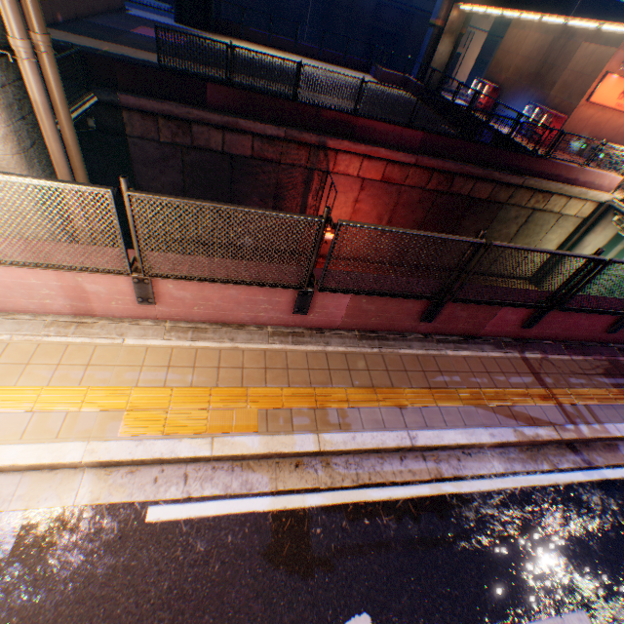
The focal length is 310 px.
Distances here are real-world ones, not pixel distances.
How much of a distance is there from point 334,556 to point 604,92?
30973mm

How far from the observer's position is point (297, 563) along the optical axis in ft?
11.3

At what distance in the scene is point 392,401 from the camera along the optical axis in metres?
4.92

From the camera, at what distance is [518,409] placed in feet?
17.6

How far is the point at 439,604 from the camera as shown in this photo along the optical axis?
346cm

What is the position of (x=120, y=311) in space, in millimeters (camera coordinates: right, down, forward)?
(-2907, -7, 4734)

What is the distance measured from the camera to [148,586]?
3055mm

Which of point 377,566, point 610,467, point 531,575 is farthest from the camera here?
point 610,467

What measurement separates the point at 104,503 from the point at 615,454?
25.6ft

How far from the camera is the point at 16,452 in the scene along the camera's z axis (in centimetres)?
339

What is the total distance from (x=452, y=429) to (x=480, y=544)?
1.42 metres

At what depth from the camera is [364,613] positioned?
3264 millimetres

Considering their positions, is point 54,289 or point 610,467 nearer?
point 54,289

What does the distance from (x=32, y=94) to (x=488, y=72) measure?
37.6 metres

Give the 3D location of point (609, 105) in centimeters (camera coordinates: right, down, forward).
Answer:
(2035, -1409, 2131)

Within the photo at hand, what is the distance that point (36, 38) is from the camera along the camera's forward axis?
4246mm

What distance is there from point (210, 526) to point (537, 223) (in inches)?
844

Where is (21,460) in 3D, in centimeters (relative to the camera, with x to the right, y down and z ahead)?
(-312, 160, 335)

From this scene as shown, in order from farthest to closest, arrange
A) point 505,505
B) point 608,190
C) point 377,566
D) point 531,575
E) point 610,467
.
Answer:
point 608,190 → point 610,467 → point 505,505 → point 531,575 → point 377,566

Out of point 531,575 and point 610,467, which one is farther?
point 610,467

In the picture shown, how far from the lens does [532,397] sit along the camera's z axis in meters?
5.64

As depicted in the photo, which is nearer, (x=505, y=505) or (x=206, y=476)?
(x=206, y=476)

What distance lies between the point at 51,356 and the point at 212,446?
2.54m
